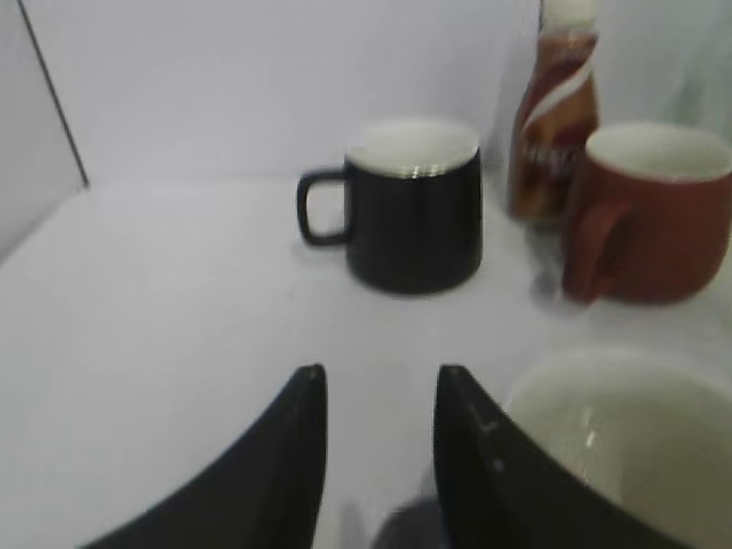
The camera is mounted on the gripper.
- In 3D, how far are the fingertips from the cup seen at (410, 172)?
- 20.3cm
